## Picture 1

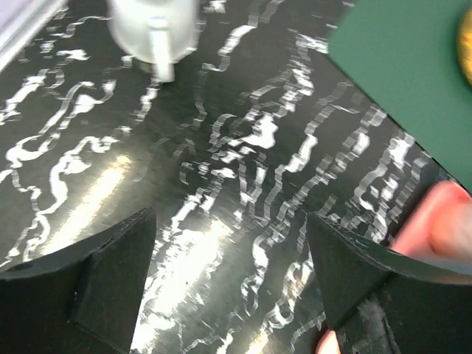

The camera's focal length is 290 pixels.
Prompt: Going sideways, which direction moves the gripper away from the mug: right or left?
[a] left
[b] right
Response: b

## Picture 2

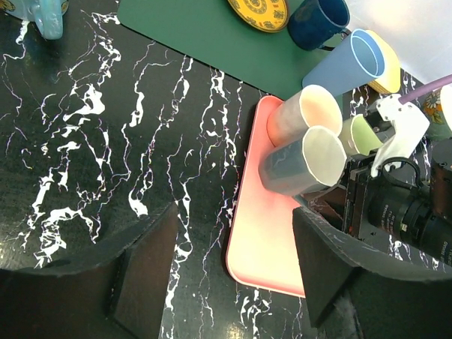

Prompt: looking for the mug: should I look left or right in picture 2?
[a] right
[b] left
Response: a

